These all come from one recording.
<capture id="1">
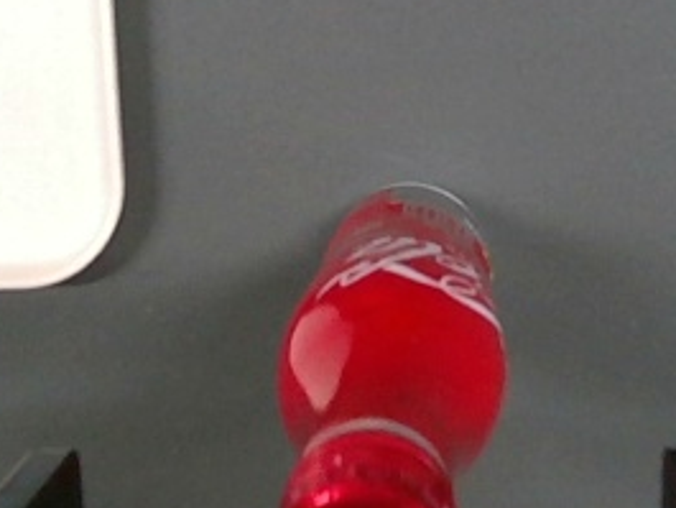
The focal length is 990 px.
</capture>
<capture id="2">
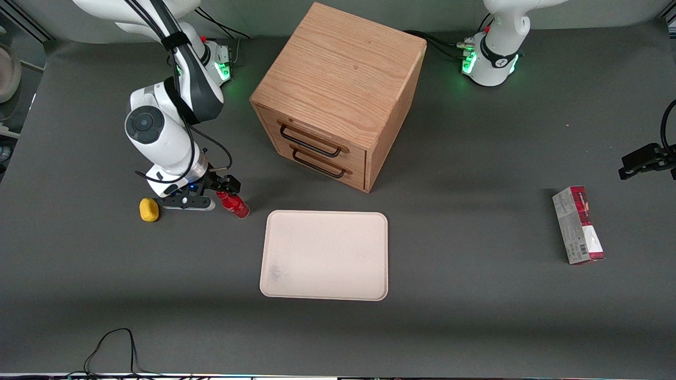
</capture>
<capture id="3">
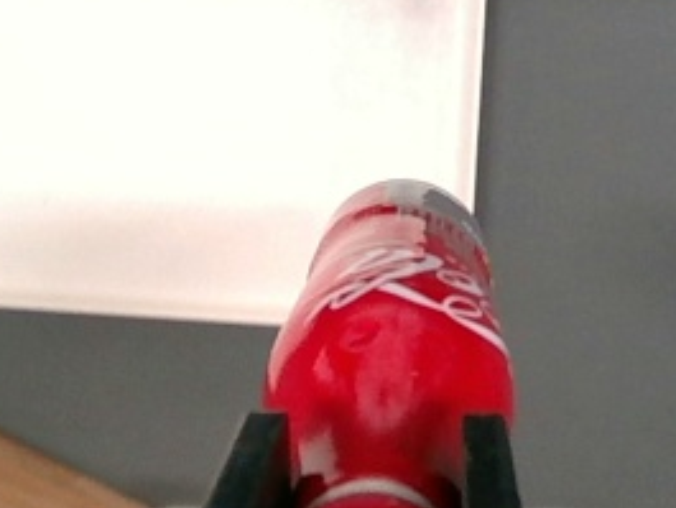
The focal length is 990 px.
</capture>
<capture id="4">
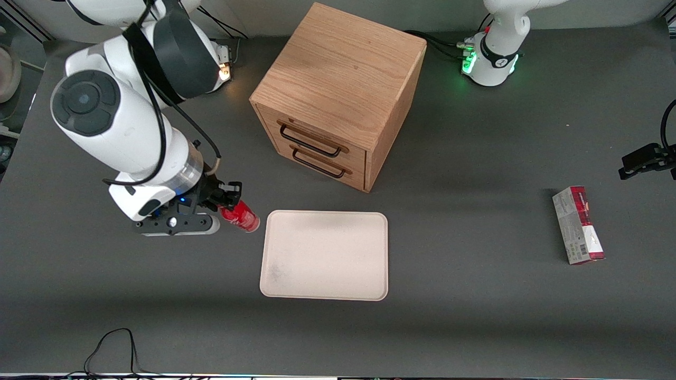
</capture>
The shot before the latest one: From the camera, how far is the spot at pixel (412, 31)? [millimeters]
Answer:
527
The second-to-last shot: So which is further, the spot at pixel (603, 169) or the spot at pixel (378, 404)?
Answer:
spot at pixel (603, 169)
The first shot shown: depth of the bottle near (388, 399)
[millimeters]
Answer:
183
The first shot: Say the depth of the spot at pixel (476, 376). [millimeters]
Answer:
207
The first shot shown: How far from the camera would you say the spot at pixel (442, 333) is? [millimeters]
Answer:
206
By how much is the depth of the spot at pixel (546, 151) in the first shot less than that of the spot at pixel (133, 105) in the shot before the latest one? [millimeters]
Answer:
238
